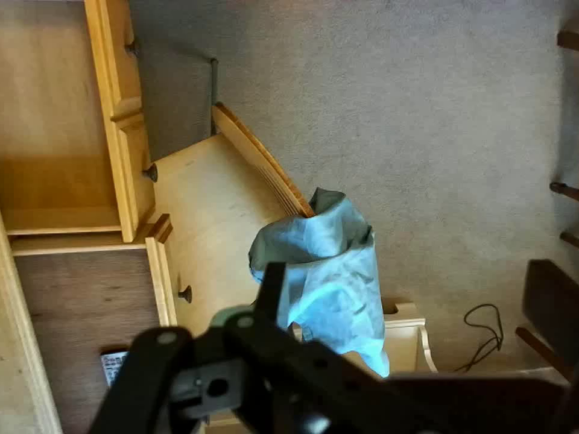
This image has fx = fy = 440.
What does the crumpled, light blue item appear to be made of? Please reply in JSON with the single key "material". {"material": "fabric"}
Please compare point 535,287 and point 20,252 and say which is nearer to the camera. Point 535,287.
Tell me the distance from the viewpoint to point 450,113. (Unit: cm) No need to be exact. 135 cm.
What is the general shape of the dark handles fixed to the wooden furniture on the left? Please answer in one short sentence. The handles are small, rounded knobs.
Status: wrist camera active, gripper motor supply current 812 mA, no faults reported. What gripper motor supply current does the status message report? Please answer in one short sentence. The reported gripper motor supply current is 812 mA.
Quick one: depth of point 421,405 in cm? No need to be exact. 8 cm.
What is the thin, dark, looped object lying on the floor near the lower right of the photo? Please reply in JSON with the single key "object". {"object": "cable"}
